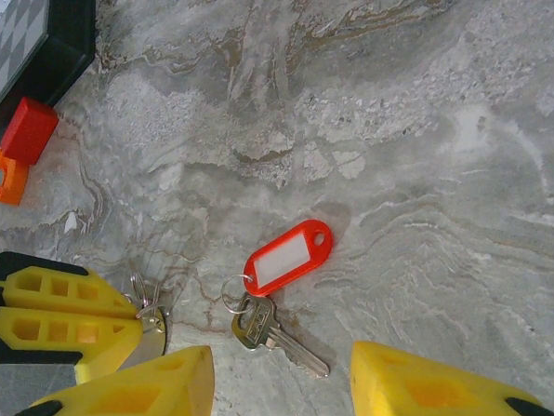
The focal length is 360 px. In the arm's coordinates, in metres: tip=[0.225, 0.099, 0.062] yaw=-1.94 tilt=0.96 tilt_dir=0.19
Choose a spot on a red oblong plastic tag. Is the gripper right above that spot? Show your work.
Red oblong plastic tag: pixel (300, 250)
Going straight down, the gripper lands at: (366, 354)
Offset right in the picture ≈ -0.025 m
Offset up in the picture ≈ 0.043 m
Picture right, in the arm's axes = (cos(yaw), sin(yaw)) = (cos(-1.94), sin(-1.94)) = (-0.361, -0.933)
Picture up, in the arm's axes = (-sin(yaw), cos(yaw)) = (0.933, -0.361)
Move = offset right × picture right + offset up × picture up = -0.025 × (-0.361, -0.933) + 0.043 × (0.933, -0.361) = (0.049, 0.008) m
New position = tip + move = (0.225, 0.099) + (0.049, 0.008) = (0.274, 0.107) m
Distance to move = √(0.049² + 0.008²) = 0.050 m
Lined up (within 0.02 m)? 0.050 ≥ 0.02, so no
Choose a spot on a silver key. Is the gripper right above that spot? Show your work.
Silver key: pixel (261, 329)
Going straight down, the gripper lands at: (366, 354)
Offset right in the picture ≈ -0.047 m
Offset up in the picture ≈ 0.011 m
Picture right, in the arm's axes = (cos(yaw), sin(yaw)) = (cos(-1.94), sin(-1.94)) = (-0.361, -0.933)
Picture up, in the arm's axes = (-sin(yaw), cos(yaw)) = (0.933, -0.361)
Move = offset right × picture right + offset up × picture up = -0.047 × (-0.361, -0.933) + 0.011 × (0.933, -0.361) = (0.027, 0.040) m
New position = tip + move = (0.225, 0.099) + (0.027, 0.040) = (0.252, 0.139) m
Distance to move = √(0.027² + 0.040²) = 0.048 m
Lined up (within 0.02 m)? 0.048 ≥ 0.02, so no
